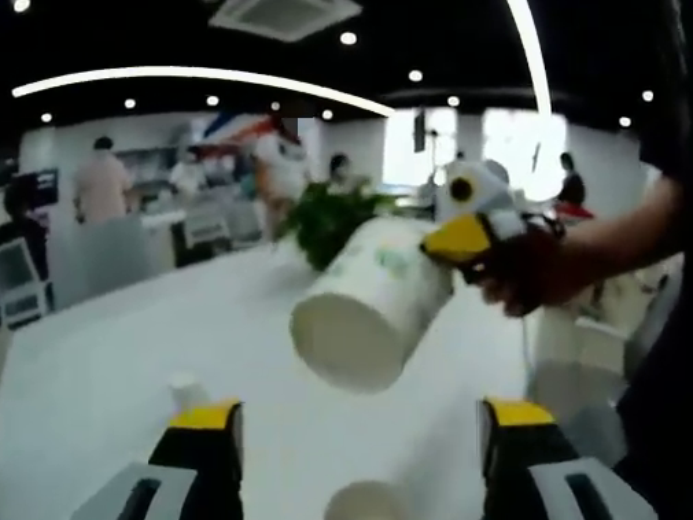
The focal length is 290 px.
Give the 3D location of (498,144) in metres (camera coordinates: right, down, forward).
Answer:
(2.632, -2.057, 4.330)

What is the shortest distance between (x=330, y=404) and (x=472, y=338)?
0.359 m

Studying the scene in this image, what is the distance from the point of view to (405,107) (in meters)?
5.031

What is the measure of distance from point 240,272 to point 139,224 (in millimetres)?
492

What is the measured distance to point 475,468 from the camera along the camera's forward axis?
0.916ft

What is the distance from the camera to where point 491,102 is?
420.1 centimetres

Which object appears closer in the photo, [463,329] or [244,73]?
[463,329]

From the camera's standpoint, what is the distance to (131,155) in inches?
139.77

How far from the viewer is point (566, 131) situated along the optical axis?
3.498 m

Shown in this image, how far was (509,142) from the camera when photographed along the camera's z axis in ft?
13.761

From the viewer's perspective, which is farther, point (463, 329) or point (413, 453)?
point (463, 329)

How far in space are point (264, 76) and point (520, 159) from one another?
4236mm

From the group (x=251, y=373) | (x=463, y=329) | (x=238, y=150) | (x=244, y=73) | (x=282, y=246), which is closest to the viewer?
(x=251, y=373)

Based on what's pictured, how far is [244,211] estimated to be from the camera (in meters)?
2.851

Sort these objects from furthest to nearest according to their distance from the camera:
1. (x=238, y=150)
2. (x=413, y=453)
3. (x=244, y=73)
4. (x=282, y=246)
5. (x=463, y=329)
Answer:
1. (x=238, y=150)
2. (x=244, y=73)
3. (x=282, y=246)
4. (x=463, y=329)
5. (x=413, y=453)

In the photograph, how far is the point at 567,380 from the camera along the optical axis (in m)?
0.731

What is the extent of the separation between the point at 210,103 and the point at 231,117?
20.53 inches

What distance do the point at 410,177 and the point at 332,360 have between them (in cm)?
551.8

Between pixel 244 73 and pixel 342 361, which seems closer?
pixel 342 361

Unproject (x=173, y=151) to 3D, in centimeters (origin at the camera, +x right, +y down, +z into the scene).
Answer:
(-293.6, -189.1, 410.3)

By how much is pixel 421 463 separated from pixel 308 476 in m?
0.147

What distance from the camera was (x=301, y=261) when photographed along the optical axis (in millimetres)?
1133

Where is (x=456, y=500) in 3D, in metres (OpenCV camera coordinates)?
(0.129, 0.280, 0.238)
